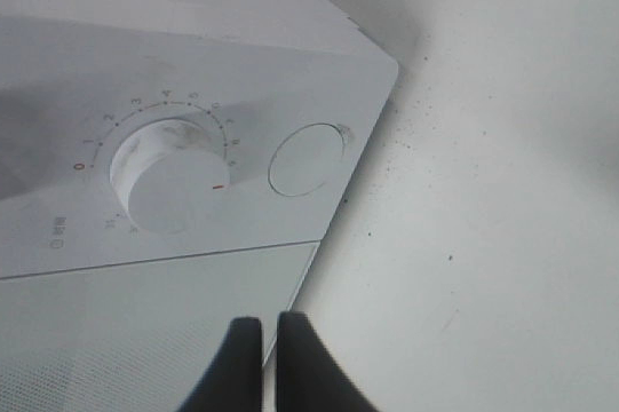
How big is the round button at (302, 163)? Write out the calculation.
True span: about 3.4 cm
Edges: (275, 191), (337, 129)
Span in the image = sqrt((337 - 275)^2 + (191 - 129)^2) = 88 px
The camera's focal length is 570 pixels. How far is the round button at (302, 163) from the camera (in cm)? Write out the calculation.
Depth = focal length * true span / span in the image = 570 * 3.4 / 88 = 22.0 cm
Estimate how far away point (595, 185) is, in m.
0.180
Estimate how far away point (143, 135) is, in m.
0.179
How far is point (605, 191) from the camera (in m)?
0.178
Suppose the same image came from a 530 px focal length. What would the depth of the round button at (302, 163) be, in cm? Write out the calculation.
Depth = focal length * true span / span in the image = 530 * 3.4 / 88 = 20.5 cm
